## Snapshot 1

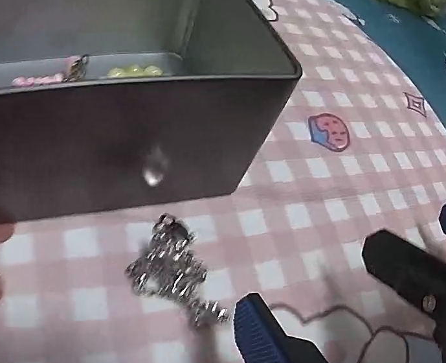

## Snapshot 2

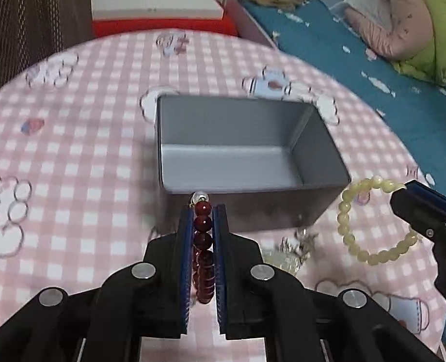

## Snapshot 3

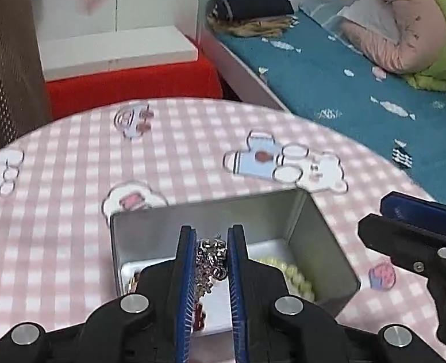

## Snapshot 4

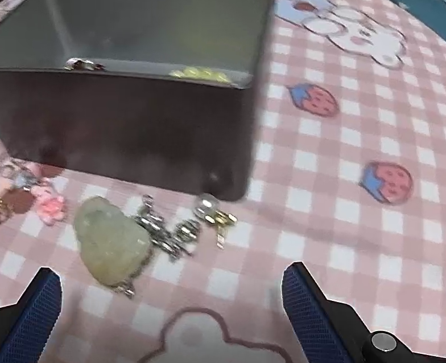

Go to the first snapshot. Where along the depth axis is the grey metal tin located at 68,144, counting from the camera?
4 in
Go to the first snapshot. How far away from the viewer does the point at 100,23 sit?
7 in
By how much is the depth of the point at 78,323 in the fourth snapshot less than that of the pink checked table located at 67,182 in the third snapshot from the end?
4 in
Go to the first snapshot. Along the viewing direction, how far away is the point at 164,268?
6 in
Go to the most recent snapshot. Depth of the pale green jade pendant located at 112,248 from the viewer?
5 in
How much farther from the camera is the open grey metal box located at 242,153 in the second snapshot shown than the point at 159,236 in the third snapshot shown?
2 in
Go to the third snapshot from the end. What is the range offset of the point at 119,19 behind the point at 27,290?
36 in
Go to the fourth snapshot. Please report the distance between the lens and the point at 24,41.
7 in
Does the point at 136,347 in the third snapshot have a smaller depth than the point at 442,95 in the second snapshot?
Yes
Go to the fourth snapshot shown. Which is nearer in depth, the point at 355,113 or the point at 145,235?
The point at 145,235
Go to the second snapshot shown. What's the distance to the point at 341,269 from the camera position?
10 in
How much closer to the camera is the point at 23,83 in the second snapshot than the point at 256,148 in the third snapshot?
4 in
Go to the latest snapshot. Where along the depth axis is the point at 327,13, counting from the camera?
11 in
